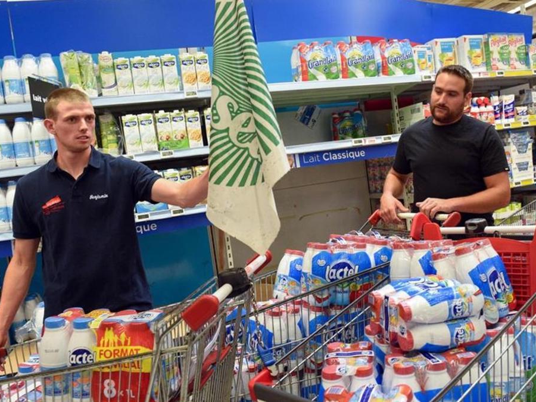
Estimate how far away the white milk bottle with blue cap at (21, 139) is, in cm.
274.6
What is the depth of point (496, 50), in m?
4.113
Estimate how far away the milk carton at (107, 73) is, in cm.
294.5
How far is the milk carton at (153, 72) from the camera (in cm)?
300.0
